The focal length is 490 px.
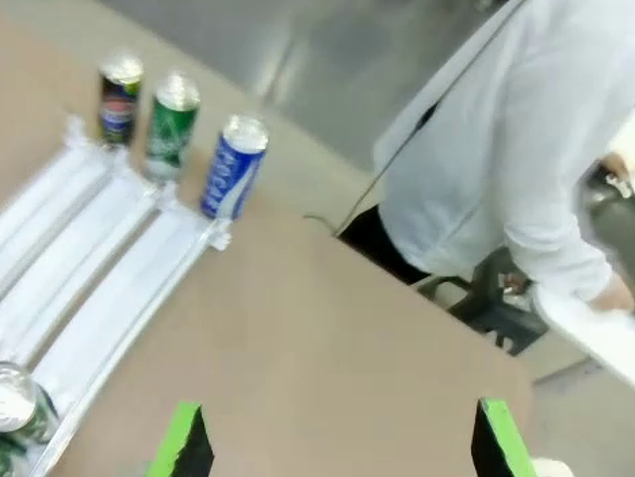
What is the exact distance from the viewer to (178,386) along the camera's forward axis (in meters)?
0.473

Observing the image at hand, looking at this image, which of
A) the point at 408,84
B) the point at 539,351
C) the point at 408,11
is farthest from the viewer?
the point at 408,11

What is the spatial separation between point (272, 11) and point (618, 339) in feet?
7.474

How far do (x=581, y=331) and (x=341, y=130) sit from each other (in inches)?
60.40

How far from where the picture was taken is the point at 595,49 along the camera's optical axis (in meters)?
0.522

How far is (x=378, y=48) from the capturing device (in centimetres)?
256.4

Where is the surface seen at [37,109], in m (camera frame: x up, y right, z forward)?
(0.172, -0.372, 0.566)

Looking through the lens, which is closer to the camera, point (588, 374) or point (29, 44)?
point (29, 44)

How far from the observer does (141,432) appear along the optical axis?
0.435 meters

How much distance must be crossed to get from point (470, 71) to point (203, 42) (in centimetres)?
169.1

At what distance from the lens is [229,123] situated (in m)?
0.497

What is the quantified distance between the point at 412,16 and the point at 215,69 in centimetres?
151.8

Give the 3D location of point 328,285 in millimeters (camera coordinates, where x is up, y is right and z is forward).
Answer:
(-56, 13, 597)

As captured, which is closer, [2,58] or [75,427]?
[75,427]

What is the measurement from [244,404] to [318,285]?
173 millimetres

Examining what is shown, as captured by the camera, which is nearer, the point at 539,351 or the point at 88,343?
the point at 88,343

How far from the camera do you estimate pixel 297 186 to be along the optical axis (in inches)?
73.10

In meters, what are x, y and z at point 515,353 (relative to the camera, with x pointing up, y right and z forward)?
(-0.359, 0.620, 1.441)

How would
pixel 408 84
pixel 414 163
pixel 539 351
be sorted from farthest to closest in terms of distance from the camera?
pixel 408 84
pixel 539 351
pixel 414 163

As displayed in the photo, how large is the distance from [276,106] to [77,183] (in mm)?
1586

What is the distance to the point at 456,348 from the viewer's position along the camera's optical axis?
618 millimetres

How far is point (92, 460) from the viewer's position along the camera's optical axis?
1.328ft

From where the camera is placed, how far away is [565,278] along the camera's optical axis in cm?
72.2
